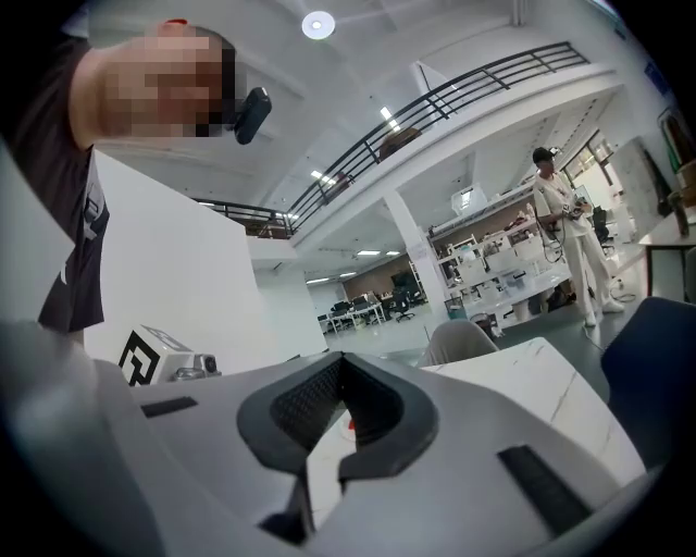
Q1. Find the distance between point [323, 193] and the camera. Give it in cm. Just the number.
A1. 319

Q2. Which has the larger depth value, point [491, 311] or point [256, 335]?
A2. point [491, 311]

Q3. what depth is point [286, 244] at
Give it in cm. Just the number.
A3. 357

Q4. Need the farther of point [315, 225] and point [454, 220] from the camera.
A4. point [315, 225]

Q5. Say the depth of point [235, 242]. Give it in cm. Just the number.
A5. 123

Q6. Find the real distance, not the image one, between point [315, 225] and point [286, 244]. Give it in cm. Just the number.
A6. 95

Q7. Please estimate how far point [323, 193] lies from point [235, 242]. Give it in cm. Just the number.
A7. 248

